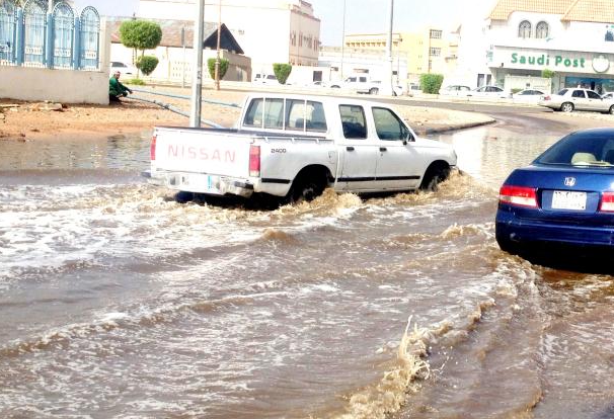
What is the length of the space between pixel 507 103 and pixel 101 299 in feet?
191

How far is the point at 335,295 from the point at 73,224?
4.01 m

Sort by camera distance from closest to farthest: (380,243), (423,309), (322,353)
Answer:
(322,353), (423,309), (380,243)

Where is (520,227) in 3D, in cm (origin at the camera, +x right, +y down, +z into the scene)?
(195, 16, 926)

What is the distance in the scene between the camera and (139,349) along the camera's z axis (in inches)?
250

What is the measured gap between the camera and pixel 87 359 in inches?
239

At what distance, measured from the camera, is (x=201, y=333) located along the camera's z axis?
6.79 meters

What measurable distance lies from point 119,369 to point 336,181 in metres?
7.45

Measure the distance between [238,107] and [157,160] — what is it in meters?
20.8

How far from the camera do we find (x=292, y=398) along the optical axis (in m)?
5.44

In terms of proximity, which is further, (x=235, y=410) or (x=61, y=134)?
(x=61, y=134)

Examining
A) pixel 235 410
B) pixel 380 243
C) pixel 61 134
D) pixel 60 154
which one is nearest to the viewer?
pixel 235 410

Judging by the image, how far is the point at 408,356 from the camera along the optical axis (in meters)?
6.16

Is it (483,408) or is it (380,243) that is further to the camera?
(380,243)

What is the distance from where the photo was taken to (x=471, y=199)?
572 inches

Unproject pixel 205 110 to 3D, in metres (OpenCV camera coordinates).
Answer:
(-3.25, -3.16, 33.12)

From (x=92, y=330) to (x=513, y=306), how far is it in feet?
10.6

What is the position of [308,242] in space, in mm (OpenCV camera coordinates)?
(18, 342, 10623)

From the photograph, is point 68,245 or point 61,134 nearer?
point 68,245

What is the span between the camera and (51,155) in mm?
18940

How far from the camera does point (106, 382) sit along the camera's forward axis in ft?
18.5

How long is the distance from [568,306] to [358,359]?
2.56m

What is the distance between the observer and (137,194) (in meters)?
13.5
